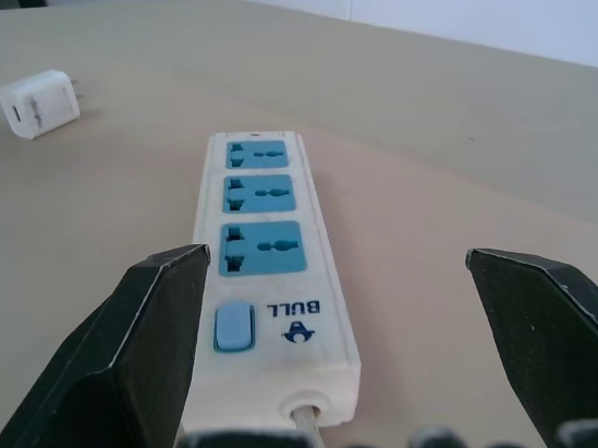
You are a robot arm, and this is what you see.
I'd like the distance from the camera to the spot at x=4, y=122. 35.7 cm.
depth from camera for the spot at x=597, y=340 6.2 cm.
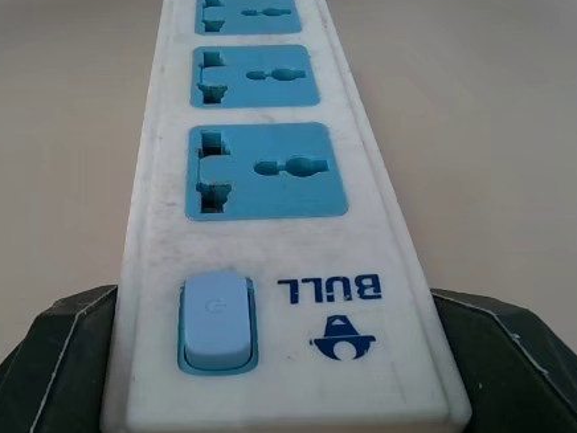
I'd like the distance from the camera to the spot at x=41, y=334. 6.7 cm.
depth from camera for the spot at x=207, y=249 9.4 cm.
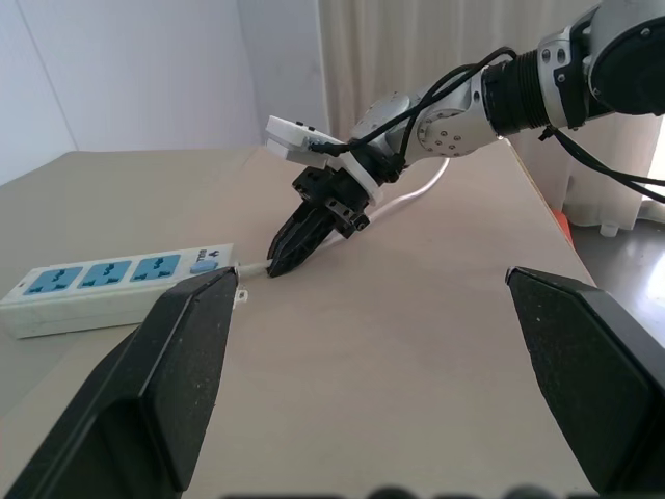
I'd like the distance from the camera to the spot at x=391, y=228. 42.9 cm.
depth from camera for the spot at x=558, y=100 28.5 cm.
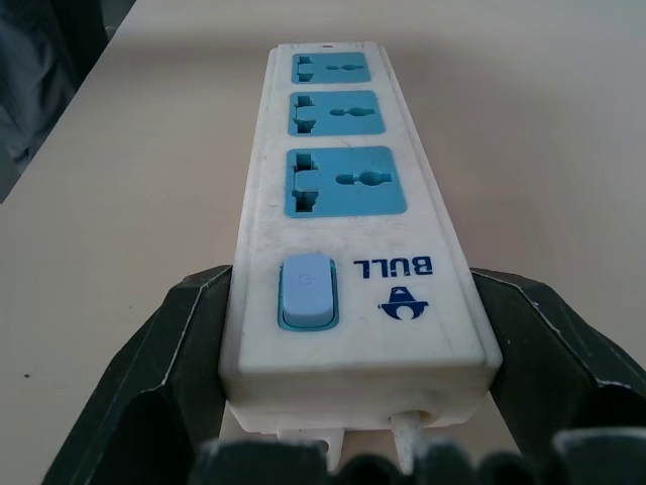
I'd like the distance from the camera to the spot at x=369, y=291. 8.3 cm.
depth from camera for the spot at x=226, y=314 8.1 cm.
